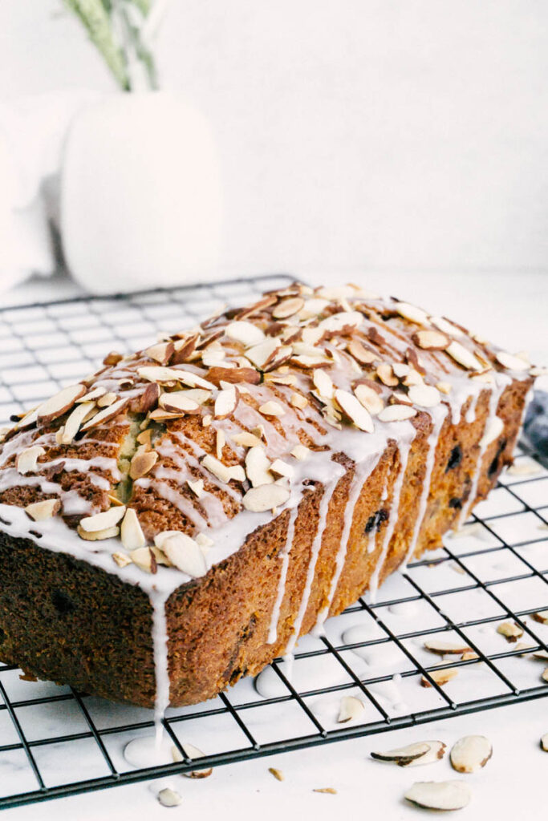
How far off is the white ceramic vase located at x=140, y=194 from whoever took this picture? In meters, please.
0.95 m
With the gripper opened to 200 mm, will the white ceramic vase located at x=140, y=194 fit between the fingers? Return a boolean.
true
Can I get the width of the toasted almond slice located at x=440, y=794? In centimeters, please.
1 cm
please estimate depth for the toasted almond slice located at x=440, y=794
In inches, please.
21 in
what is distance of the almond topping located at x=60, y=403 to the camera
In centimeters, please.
61 cm
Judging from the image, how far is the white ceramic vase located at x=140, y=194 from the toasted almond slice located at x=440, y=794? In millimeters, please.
512 mm
